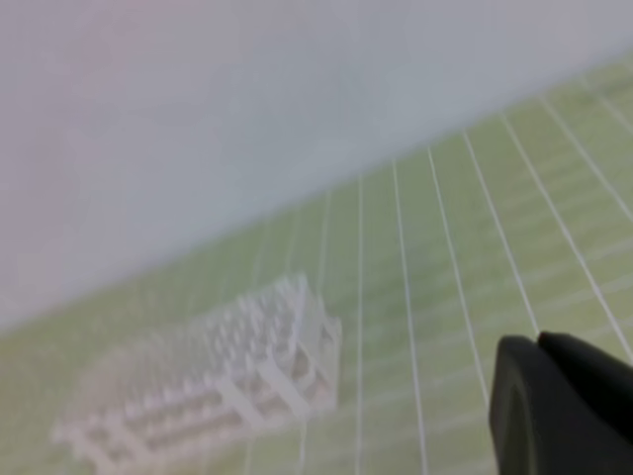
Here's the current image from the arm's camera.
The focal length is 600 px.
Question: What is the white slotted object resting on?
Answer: A green surface with pale lines

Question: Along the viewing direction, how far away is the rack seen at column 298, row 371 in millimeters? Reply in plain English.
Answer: The rack seen at column 298, row 371 sits about 464 mm away.

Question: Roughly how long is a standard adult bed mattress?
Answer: A standard adult mattress is about 1.9 to 2 metres long.

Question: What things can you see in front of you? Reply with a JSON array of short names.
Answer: ["white slotted rack-like object", "green surface with pale lines", "plain grey background", "dark gripper fingertips"]

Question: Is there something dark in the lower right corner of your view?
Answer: Yes, there is

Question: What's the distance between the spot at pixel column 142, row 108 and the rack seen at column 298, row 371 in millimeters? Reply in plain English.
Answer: Close to 483 mm.

